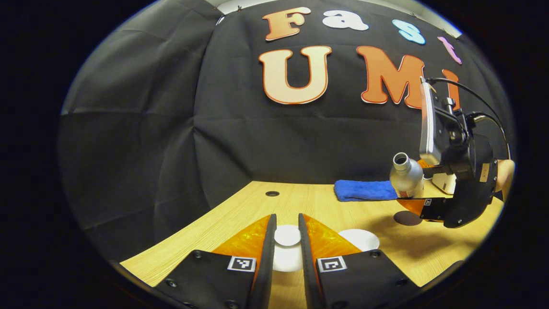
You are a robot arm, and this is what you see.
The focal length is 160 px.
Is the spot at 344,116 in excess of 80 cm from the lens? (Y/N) N.
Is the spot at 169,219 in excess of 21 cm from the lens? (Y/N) Y.
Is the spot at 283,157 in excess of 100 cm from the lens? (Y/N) N.
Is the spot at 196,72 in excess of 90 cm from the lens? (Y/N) N.
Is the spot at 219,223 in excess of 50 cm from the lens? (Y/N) N.
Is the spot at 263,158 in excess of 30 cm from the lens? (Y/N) Y.
